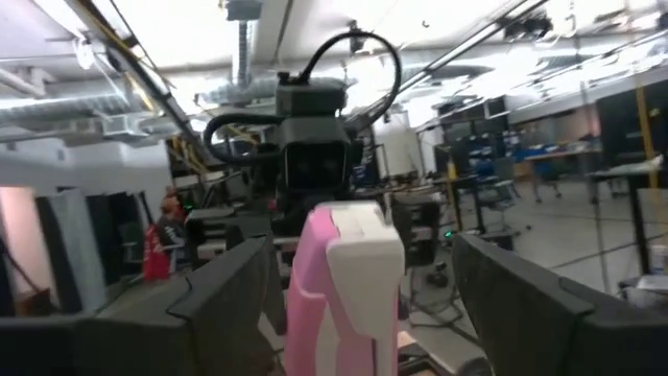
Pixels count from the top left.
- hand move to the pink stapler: left by 0.3 cm, then down by 1.9 cm, then forward by 2.3 cm
